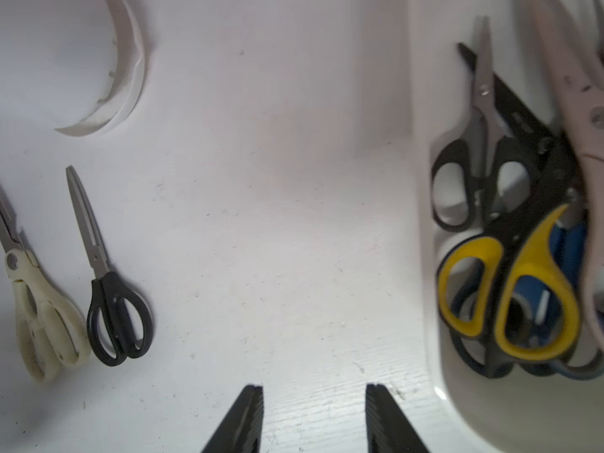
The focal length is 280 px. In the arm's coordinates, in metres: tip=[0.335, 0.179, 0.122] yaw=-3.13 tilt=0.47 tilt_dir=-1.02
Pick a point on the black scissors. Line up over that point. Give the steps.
Black scissors: at (483, 148)
Spot straight below the gripper: (349, 304)
Gap right in the picture ≈ 0.078 m
Gap up in the picture ≈ 0.096 m
Picture right, in the arm's axes = (cos(yaw), sin(yaw)) = (cos(-3.13), sin(-3.13)) = (-1.000, -0.012)
Picture up, in the arm's axes = (-sin(yaw), cos(yaw)) = (0.012, -1.000)
Move = gap right · picture right + gap up · picture up = 0.078 · (-1.000, -0.012) + 0.096 · (0.012, -1.000) = (-0.077, -0.097) m
Goal = tip + move = (0.335, 0.179) + (-0.077, -0.097) = (0.258, 0.082) m
Distance to move = √((-0.077)² + (-0.097)²) = 0.124 m
Lined up before moving (within 0.02 m)? 0.124 ≥ 0.02, so no
